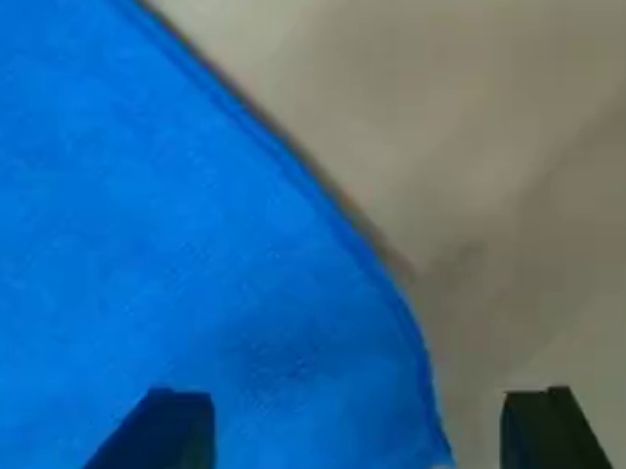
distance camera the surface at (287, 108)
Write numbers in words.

Sixteen centimetres

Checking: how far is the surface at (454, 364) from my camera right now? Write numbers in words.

Eighteen centimetres

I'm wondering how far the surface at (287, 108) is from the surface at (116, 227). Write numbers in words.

Five centimetres

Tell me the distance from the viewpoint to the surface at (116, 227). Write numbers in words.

Eighteen centimetres

